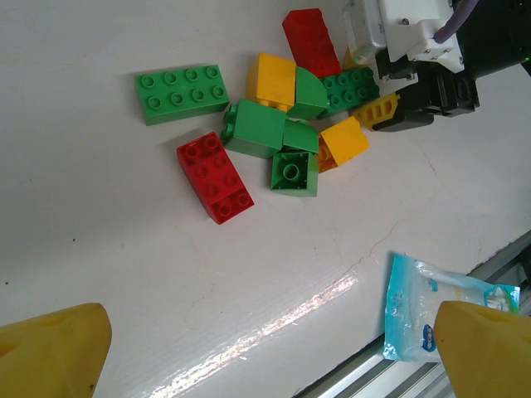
width across the green brick: 3.5 centimeters
the green brick real-world length: 6.4 centimeters
